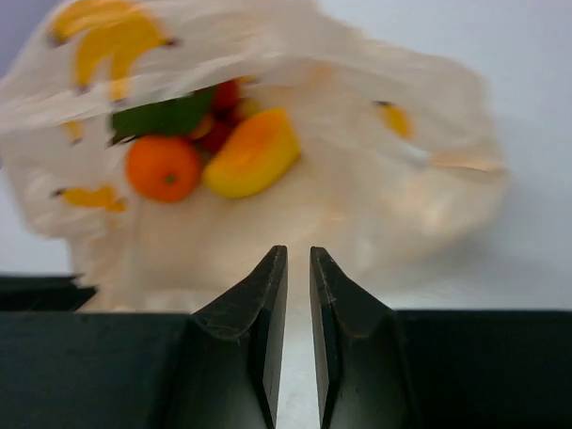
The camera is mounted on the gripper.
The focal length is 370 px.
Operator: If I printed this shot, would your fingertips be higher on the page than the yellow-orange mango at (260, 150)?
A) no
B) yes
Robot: A)
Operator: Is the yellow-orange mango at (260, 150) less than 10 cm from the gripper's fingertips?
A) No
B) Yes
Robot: A)
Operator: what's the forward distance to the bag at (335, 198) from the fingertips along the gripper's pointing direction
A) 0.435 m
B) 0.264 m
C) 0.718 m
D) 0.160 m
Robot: D)
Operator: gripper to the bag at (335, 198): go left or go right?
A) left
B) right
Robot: B)
